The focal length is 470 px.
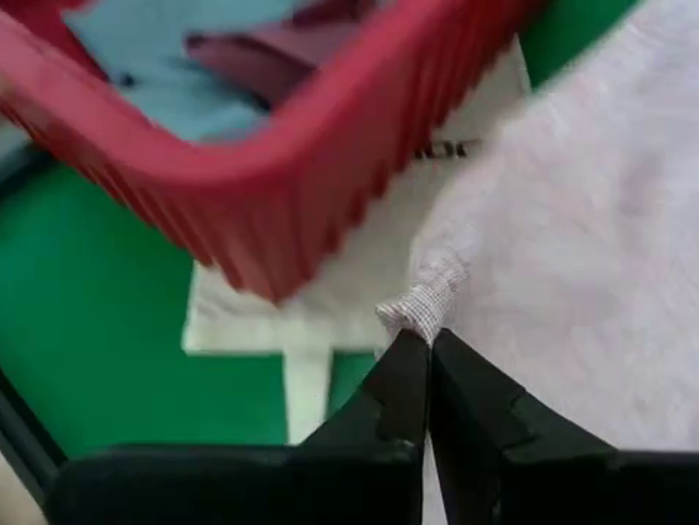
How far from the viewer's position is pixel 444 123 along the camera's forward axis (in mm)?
431

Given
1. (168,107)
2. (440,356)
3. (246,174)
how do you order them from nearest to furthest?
(440,356) → (246,174) → (168,107)

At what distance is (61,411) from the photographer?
1.076 feet

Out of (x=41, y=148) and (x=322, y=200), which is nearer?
(x=322, y=200)

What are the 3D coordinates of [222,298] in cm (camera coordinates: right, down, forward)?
(-9.5, 2.7, 35.8)

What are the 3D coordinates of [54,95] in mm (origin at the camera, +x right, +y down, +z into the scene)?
(-110, -62, 180)

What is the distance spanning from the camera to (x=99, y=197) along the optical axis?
405 mm

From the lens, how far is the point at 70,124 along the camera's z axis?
17.5cm

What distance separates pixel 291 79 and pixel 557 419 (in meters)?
0.325

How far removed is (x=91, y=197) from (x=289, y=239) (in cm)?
24.2

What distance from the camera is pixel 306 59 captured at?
1.103 ft

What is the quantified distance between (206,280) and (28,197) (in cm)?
18.1

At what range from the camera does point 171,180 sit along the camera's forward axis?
0.165 metres

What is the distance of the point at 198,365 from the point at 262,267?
0.110m

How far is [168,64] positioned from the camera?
0.369m

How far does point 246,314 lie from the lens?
351 millimetres

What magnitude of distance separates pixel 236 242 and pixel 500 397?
0.196m

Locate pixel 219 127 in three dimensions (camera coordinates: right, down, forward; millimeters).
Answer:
(-84, -87, 308)

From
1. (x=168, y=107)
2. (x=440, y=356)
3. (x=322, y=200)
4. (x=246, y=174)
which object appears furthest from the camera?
(x=168, y=107)

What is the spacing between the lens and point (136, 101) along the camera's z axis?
0.346m

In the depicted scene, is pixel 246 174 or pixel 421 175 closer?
pixel 246 174

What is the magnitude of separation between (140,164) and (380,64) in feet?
0.327

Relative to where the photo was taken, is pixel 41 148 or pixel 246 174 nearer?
pixel 246 174
